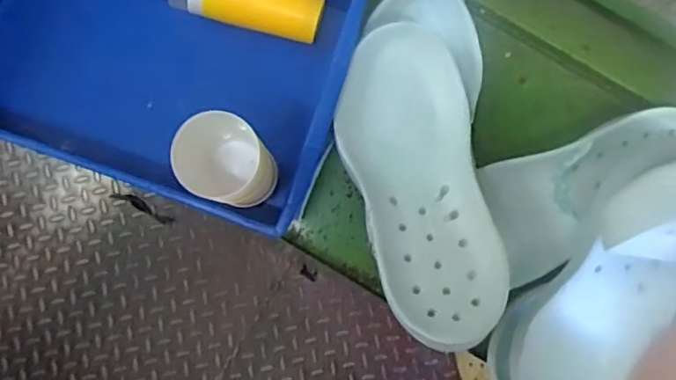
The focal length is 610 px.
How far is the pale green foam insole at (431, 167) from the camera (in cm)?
59.0
